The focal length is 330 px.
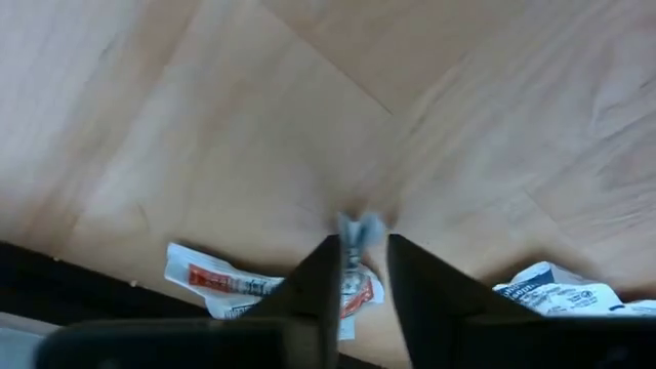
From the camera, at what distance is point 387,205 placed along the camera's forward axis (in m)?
0.10

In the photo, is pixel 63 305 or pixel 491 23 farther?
pixel 63 305

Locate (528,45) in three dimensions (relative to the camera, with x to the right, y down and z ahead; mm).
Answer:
(41, -29, 68)

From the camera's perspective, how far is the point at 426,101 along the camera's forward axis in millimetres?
77

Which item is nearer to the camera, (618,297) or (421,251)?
(421,251)

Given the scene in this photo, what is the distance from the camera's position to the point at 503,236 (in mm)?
113

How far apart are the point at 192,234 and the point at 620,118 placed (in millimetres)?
126

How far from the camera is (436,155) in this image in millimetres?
88

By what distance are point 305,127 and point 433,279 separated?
0.05 meters

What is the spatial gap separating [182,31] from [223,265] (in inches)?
3.10

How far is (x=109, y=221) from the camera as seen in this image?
105mm

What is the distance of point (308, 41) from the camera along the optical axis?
2.64 inches

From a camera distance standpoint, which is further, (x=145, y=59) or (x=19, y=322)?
(x=19, y=322)

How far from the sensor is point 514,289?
0.13 meters

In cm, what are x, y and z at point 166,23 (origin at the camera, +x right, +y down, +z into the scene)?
(-3.2, -3.2, 6.4)

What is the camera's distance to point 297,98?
0.08 m

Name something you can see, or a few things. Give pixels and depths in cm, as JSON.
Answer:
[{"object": "table", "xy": [236, 122], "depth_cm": 8.1}, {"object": "small packet", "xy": [358, 230], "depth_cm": 10.8}]
